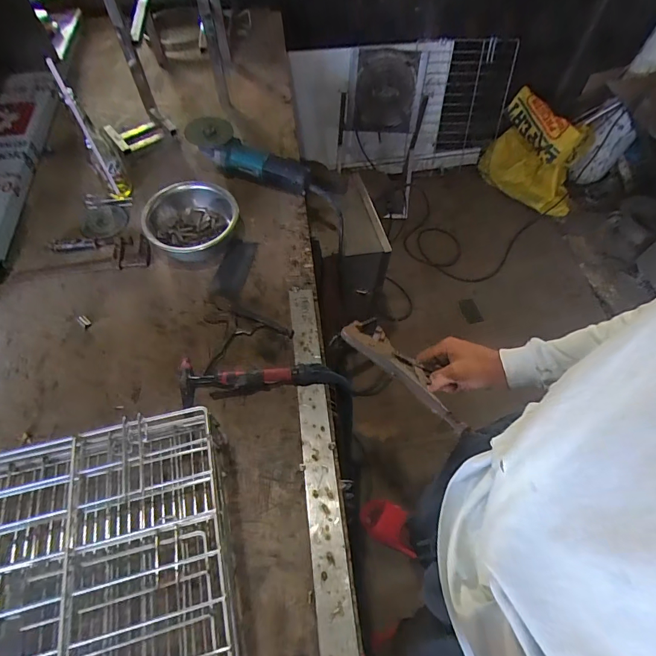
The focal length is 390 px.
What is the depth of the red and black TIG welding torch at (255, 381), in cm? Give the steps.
Endpoints: (180, 394), (348, 380)
Actual span ~ 27.5 cm
Span in pixels = sqrt((348 - 180)**2 + (394 - 380)**2) = 169 px
Depth = focal length * actual span / span in pixels = 390 * 27.5 / 169 = 63.5 cm
